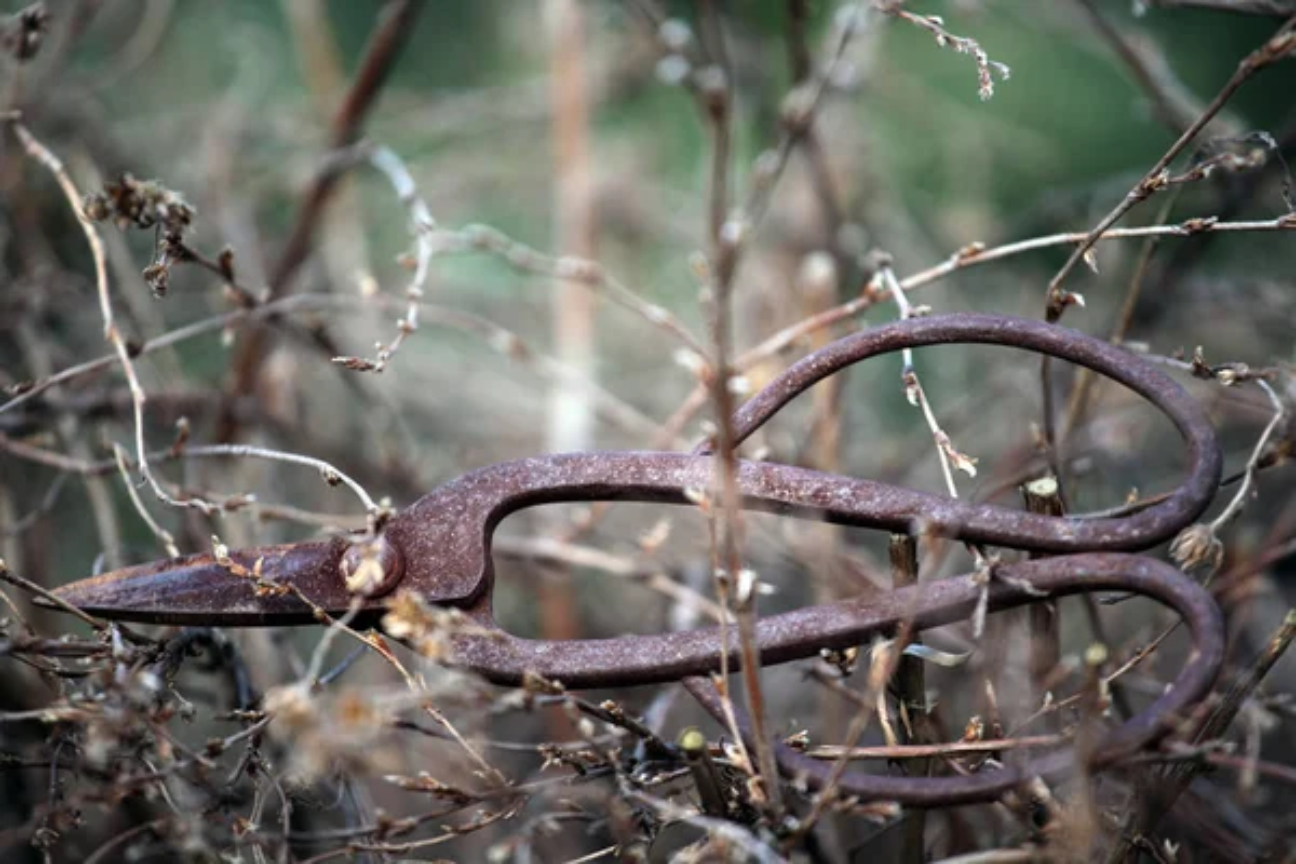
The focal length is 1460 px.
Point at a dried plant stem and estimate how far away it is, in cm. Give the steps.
Location: (1169, 156)
Edges: (1046, 316), (1294, 16)
Size in pixels = sqrt((1294 - 1046)**2 + (316 - 16)**2) = 389 px
Real size ~ 6.6 cm
Depth = focal length * real size / size in pixels = 1460 * 6.6 / 389 = 24.8 cm
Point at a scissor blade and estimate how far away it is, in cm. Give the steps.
Location: (221, 588)
Edges: (59, 597), (342, 579)
Size in pixels = sqrt((342 - 59)**2 + (597 - 579)**2) = 284 px
Real size ~ 5.2 cm
Depth = focal length * real size / size in pixels = 1460 * 5.2 / 284 = 26.7 cm
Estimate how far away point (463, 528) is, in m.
0.271
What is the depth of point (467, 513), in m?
0.272
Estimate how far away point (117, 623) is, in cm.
27.3
